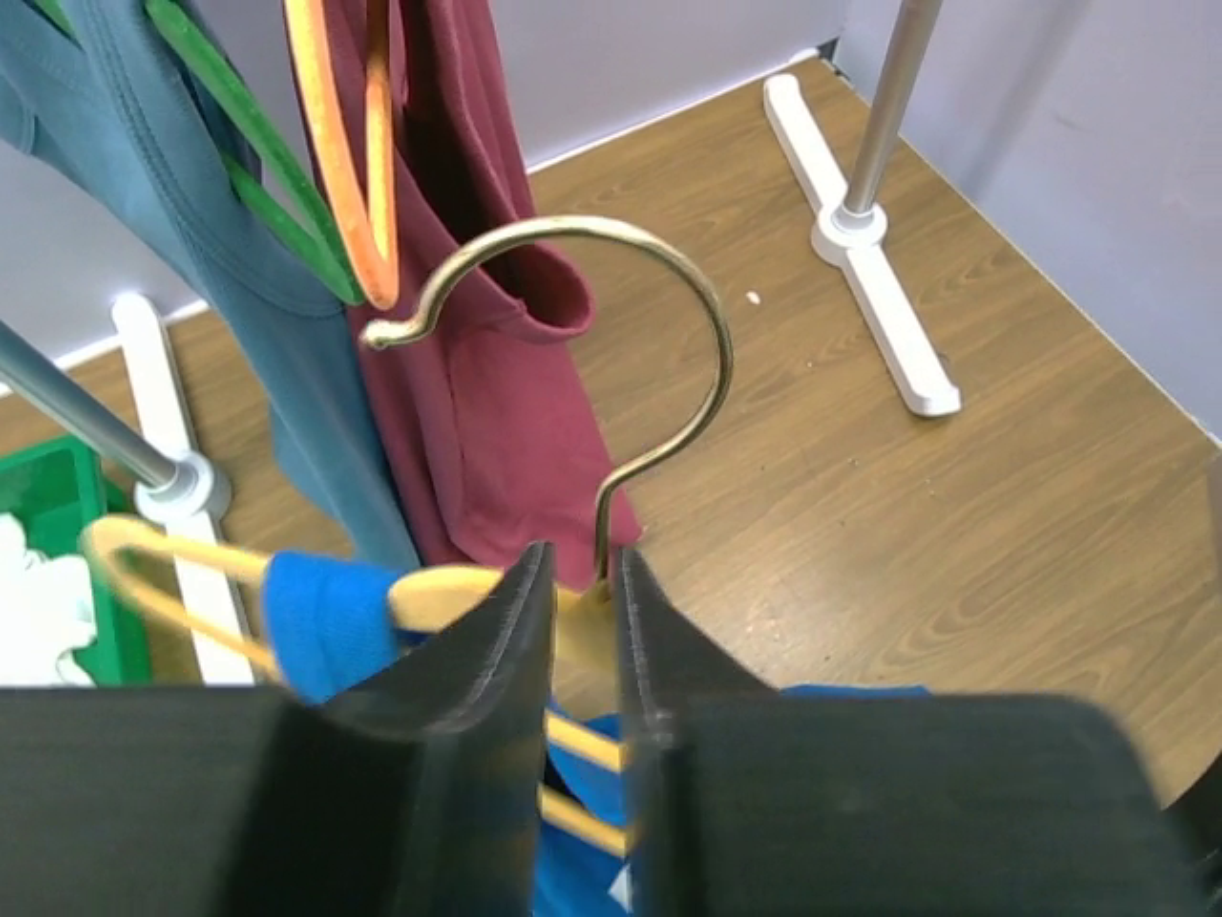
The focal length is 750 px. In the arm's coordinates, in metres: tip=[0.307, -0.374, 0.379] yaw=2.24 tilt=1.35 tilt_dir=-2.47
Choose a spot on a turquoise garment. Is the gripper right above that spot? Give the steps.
Turquoise garment: pixel (83, 94)
Going straight down, the gripper lands at: (609, 761)
Offset right in the image ≈ -0.218 m
Offset up in the image ≈ 0.229 m
Image right, in the arm's axes = (cos(yaw), sin(yaw)) = (cos(2.24), sin(2.24)) = (-0.620, 0.784)
Image up, in the arm's axes = (-sin(yaw), cos(yaw)) = (-0.784, -0.620)
Move = offset right × image right + offset up × image up = -0.218 × (-0.620, 0.784) + 0.229 × (-0.784, -0.620) = (-0.044, -0.313) m
New position = tip + move = (0.307, -0.374) + (-0.044, -0.313) = (0.263, -0.687) m
Length of the move = √((-0.044)² + (-0.313)²) = 0.316 m
Lined up (within 0.02 m)? 0.316 ≥ 0.02, so no
